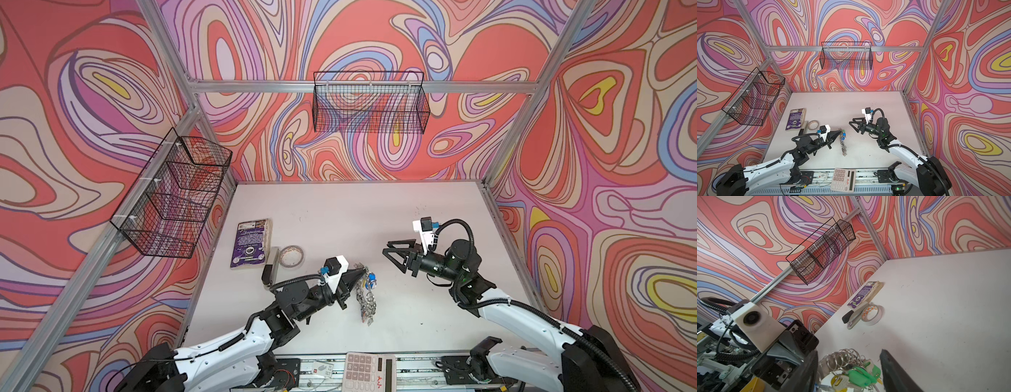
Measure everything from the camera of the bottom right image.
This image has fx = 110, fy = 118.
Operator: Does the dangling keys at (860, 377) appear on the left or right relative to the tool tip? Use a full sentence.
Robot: Aligning the TCP with the dangling keys at (860, 377) requires a shift to the right.
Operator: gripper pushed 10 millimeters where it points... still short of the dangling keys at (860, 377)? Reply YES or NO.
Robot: YES
